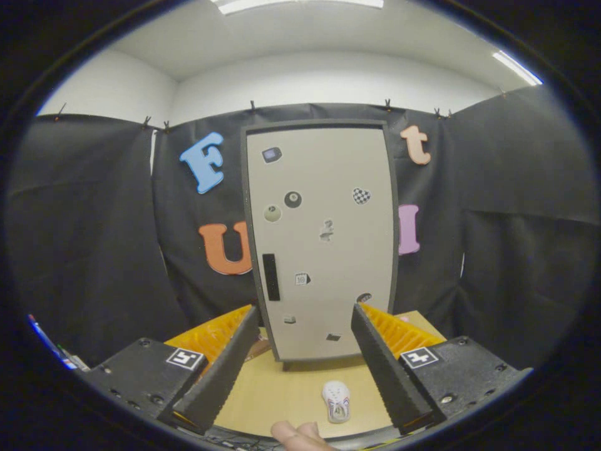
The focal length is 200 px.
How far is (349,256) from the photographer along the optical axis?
0.520m

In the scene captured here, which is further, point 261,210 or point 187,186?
point 187,186

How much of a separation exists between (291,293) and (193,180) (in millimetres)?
880

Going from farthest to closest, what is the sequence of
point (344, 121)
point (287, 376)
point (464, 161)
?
point (464, 161) → point (287, 376) → point (344, 121)

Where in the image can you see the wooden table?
(268,391)

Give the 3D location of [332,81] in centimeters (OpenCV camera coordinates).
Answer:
(21.0, -108.4, 101.2)

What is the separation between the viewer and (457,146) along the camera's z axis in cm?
94.9

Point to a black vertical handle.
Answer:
(270, 277)

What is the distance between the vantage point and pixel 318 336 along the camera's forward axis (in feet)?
1.819

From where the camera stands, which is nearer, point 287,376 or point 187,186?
point 287,376

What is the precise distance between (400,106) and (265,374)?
182.1cm

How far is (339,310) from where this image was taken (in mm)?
540

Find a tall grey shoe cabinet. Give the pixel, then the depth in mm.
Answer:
(322, 245), 517 mm

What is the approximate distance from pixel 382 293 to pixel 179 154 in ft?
4.079

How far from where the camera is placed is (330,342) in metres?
0.557

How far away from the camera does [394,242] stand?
1.682ft

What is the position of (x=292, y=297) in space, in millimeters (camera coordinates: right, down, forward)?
(-23, 230, 537)

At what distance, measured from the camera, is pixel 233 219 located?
1015 mm

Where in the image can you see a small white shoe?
(336, 401)

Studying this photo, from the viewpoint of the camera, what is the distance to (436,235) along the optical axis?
104.1 centimetres

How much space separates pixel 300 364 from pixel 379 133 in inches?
38.75
